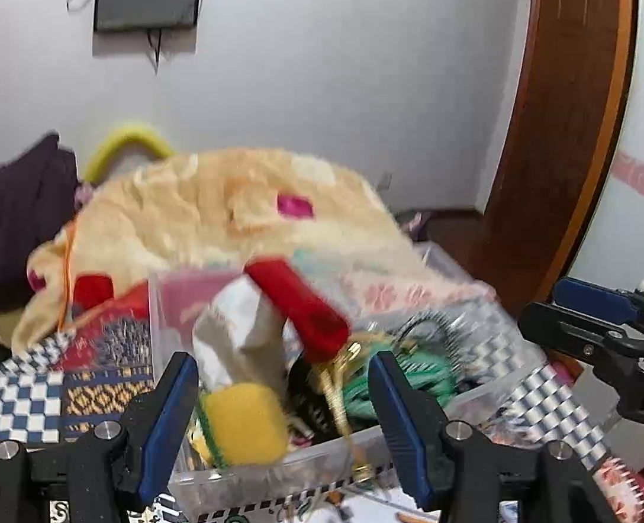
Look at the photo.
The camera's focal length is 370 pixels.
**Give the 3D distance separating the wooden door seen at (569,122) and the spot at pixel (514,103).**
17.3 inches.

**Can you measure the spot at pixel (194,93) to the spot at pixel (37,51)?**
27.3 inches.

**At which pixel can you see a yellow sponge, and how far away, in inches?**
(243,422), 5.5 inches

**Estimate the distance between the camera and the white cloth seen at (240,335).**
7.3 inches.

